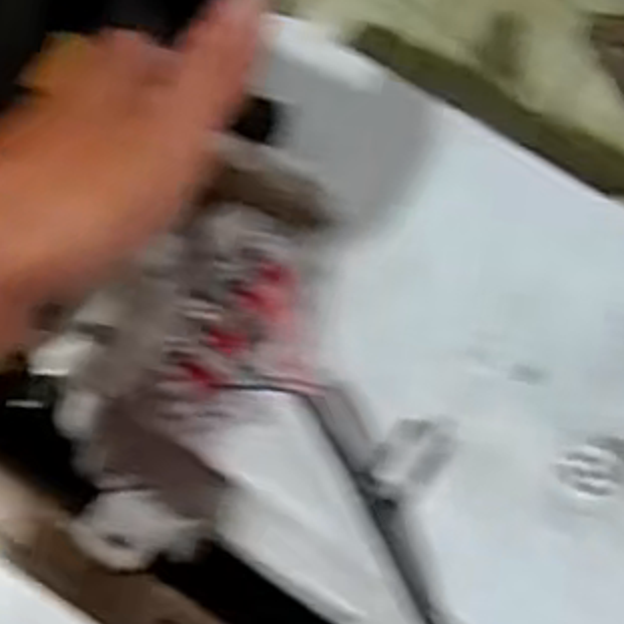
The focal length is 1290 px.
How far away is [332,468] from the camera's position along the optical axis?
401 millimetres

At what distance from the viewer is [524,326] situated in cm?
41.2

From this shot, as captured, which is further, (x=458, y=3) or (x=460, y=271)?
(x=458, y=3)

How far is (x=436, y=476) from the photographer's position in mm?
396

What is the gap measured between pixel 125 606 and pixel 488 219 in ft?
0.570

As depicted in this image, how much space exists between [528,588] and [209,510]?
0.106 meters

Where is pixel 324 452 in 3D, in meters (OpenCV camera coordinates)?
(0.004, 0.044, 0.402)

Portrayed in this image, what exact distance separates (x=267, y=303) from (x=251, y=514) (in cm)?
6.7

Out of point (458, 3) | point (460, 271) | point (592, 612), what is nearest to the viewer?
point (592, 612)

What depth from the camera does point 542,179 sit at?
42.9 cm

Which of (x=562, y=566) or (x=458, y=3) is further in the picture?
(x=458, y=3)

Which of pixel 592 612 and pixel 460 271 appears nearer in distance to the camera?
pixel 592 612

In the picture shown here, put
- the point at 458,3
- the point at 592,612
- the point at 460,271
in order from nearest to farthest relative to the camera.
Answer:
the point at 592,612 < the point at 460,271 < the point at 458,3

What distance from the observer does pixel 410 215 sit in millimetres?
430

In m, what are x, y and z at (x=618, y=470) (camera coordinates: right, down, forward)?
(0.093, 0.048, 0.385)

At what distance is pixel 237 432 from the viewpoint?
0.410 metres

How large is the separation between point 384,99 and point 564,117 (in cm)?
8.4

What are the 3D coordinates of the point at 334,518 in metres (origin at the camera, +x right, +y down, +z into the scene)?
(0.007, 0.064, 0.401)

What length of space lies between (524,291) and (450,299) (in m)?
0.024

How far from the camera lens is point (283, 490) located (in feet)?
1.334

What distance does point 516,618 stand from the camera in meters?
0.378

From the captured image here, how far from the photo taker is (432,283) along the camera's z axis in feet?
1.382

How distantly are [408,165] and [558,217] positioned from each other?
54mm
